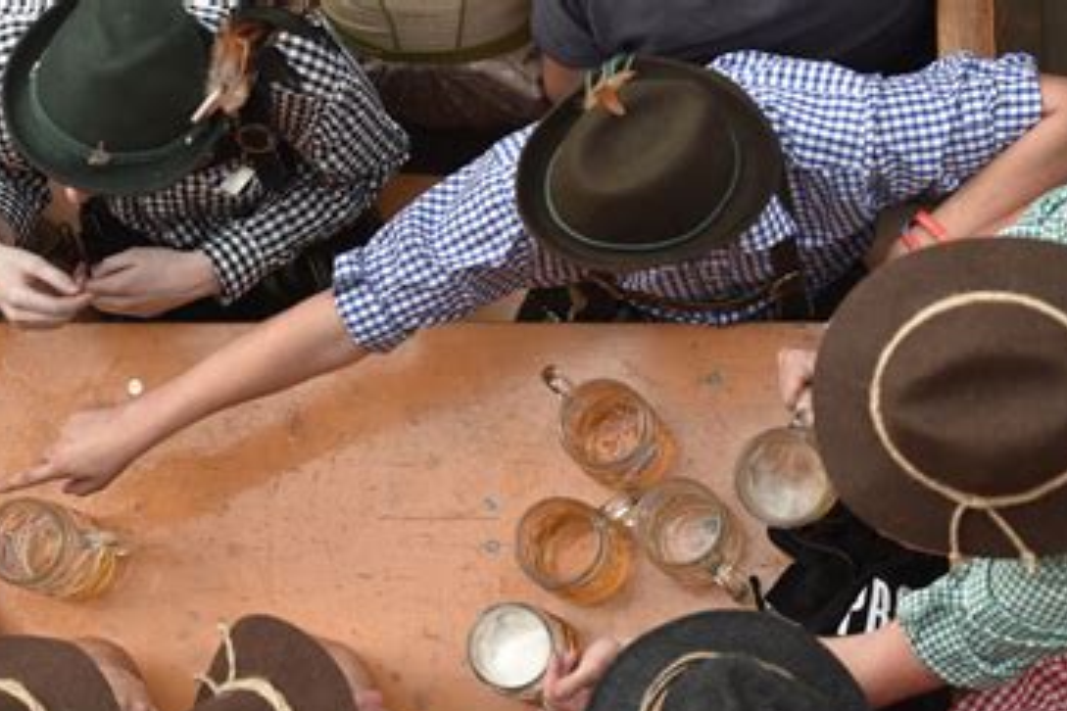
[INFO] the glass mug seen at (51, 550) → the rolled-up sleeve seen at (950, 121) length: 3 feet
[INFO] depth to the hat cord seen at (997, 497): 6 feet
